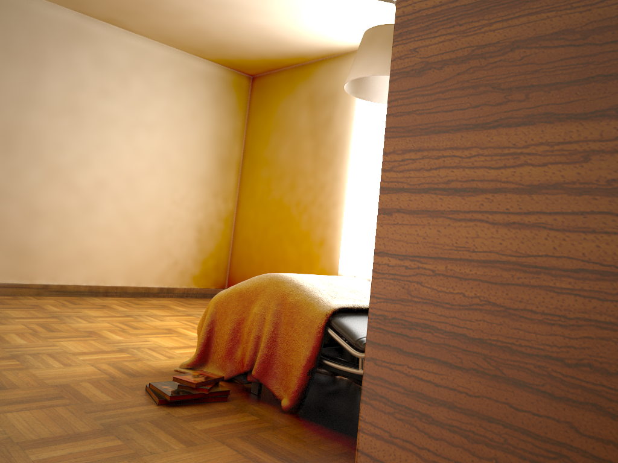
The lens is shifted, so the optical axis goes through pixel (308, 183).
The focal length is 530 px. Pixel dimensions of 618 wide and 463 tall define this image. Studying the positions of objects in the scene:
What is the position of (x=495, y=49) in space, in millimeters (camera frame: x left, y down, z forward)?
(-76, -55, 218)

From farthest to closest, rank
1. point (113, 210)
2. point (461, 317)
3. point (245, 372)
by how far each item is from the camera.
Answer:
point (113, 210)
point (245, 372)
point (461, 317)

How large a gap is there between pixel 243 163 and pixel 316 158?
3.77 feet

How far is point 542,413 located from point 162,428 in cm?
181

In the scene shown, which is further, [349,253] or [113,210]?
[113,210]

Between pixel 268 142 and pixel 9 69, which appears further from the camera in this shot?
pixel 268 142

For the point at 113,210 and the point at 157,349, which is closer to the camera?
the point at 157,349

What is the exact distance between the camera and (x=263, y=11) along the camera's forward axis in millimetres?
4278

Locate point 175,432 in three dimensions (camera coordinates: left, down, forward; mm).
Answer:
(431, 807, 1726)

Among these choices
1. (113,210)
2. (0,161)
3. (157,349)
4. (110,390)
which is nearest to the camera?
(110,390)

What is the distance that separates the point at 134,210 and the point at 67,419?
345cm

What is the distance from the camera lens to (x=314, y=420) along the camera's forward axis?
199 centimetres

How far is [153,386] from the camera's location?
2.08m

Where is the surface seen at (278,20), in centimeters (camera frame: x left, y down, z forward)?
(25, -136, 442)

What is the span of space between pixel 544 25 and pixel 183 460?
1.63 metres

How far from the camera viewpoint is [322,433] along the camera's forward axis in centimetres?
186

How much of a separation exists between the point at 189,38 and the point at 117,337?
298 centimetres

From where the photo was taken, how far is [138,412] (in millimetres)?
1882

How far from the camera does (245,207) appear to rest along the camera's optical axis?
18.8ft

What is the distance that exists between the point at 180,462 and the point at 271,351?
2.37 feet

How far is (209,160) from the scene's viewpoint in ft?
18.4

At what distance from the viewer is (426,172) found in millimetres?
232

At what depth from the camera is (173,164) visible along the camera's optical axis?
17.5ft
